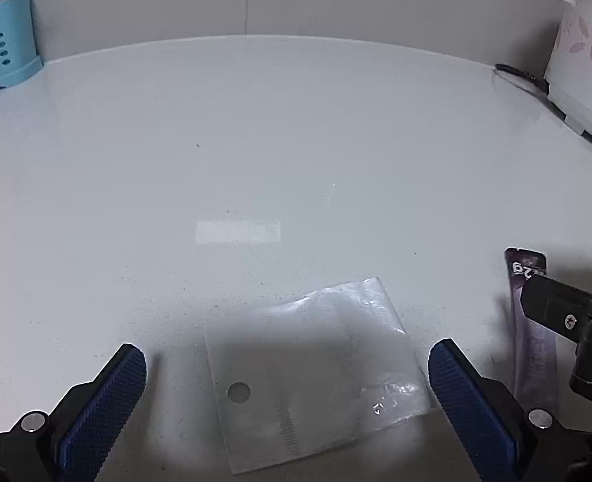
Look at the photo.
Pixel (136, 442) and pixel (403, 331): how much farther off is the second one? 4.0 centimetres.
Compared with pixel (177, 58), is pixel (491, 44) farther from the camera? Yes.
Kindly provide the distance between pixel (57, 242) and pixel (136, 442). 11.8 centimetres.
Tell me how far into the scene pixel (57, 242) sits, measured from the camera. 16.0 centimetres.
